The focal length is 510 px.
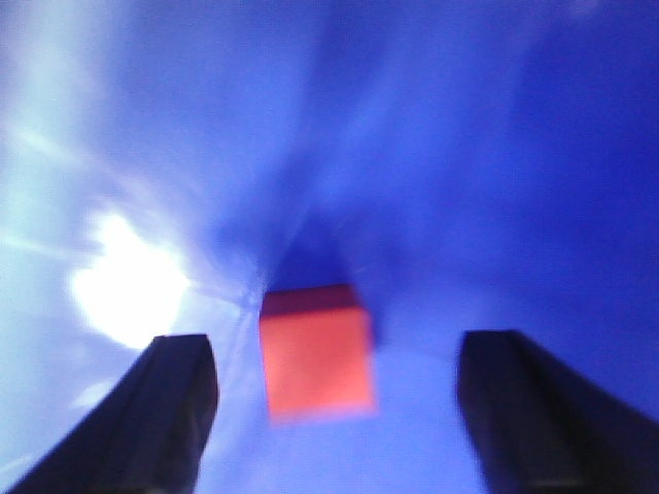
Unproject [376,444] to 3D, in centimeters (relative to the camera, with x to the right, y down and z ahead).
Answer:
(2.1, 9.5, 22.8)

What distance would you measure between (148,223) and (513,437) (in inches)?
6.48

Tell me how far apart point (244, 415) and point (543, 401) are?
0.16 m

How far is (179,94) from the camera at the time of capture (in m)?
0.20

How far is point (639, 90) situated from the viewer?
21.7 cm

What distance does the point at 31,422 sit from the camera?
21.0cm

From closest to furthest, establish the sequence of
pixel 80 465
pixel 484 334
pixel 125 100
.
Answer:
pixel 80 465 < pixel 484 334 < pixel 125 100

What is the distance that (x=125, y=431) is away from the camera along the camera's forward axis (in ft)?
0.26

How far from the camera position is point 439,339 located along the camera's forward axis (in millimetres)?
224

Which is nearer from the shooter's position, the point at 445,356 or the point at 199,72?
the point at 199,72

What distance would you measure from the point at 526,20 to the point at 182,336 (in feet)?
0.61

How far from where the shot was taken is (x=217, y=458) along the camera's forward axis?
0.22 metres

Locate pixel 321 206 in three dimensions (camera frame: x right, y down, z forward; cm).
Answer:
(-0.3, -1.0, 21.1)

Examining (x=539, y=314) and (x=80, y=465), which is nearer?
(x=80, y=465)

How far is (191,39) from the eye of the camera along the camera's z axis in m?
0.20

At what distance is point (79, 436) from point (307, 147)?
149 millimetres

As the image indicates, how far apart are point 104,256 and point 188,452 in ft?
0.44

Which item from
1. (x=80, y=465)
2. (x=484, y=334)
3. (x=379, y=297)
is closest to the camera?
(x=80, y=465)

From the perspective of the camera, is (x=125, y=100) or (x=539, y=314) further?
(x=539, y=314)

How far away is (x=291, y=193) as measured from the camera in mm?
210

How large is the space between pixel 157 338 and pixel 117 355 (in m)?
0.12

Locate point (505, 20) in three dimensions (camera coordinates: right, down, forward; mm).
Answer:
(71, -85, 208)

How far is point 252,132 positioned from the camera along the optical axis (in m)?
0.21
